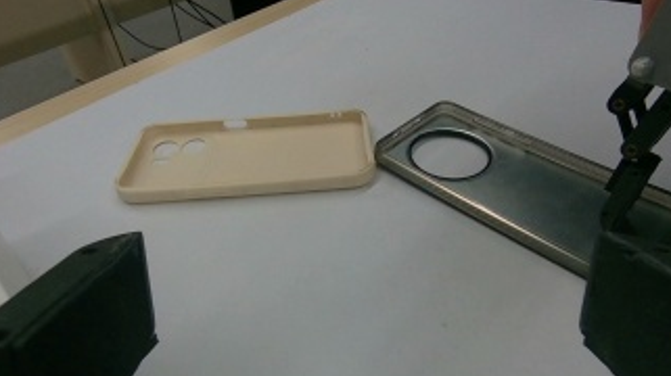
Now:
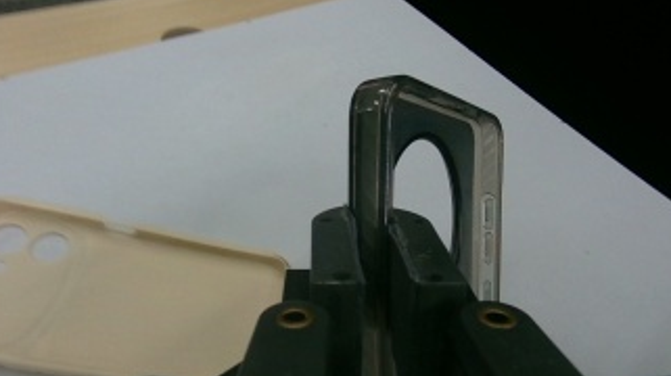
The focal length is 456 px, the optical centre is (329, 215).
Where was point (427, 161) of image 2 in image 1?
[457, 46]
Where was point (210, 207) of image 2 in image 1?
[295, 106]
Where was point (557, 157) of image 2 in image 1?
[575, 16]
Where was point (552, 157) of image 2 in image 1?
[571, 17]
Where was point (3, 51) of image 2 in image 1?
[131, 81]
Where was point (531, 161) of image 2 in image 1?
[552, 24]
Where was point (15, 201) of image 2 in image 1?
[165, 125]
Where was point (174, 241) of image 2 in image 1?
[275, 123]
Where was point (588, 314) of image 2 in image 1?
hidden
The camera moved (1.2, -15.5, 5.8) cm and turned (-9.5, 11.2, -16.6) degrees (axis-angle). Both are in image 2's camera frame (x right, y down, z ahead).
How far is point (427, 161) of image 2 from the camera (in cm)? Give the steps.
Match in image 1: (457, 46)
Lens distortion: small
With the camera's turn undone = (457, 46) rotated by (9.5, -11.2, 16.6) degrees = (426, -2)
Shift in y = -2 - 161 = -163 px
Pixels from centre = -2 - 215 = -217 px
Depth = (focal length · move down - pixels from centre · move ahead) / shift = (456 · (-15.5) - (-217) · 5.8) / (-163) = (-7068 - (-1258.6)) / (-163) = -5809.4 / (-163) = 35.6 cm
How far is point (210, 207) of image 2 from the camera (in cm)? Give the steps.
Match in image 1: (295, 106)
Lens distortion: small
With the camera's turn undone = (295, 106) rotated by (9.5, -11.2, 16.6) degrees = (247, -1)
Shift in y = -1 - 207 = -208 px
Pixels from centre = -1 - 215 = -216 px
Depth = (focal length · move down - pixels from centre · move ahead) / shift = (456 · (-15.5) - (-216) · 5.8) / (-208) = (-7068 - (-1252.8)) / (-208) = -5815.2 / (-208) = 28.0 cm
